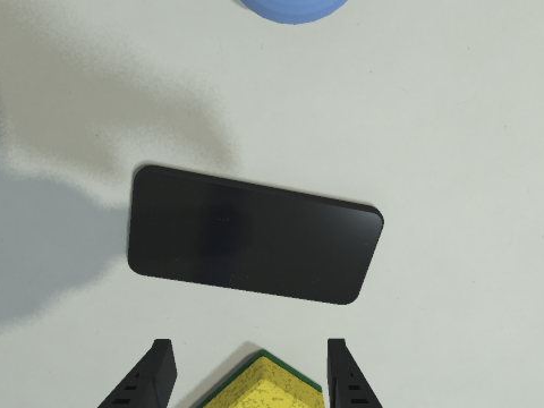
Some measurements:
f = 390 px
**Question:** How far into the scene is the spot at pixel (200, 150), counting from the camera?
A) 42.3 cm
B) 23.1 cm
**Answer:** B

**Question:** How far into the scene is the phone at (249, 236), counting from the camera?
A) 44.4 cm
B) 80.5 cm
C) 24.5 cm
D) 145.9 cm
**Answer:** C

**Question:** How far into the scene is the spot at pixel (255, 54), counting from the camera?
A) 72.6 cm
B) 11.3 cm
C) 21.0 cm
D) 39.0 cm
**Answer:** C

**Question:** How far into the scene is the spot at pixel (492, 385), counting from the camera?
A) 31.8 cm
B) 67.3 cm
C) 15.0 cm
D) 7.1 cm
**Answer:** A

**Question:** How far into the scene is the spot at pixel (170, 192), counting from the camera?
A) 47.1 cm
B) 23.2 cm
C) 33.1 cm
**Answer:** B

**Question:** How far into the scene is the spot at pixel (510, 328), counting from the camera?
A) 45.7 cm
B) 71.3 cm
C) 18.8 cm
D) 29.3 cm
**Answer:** D

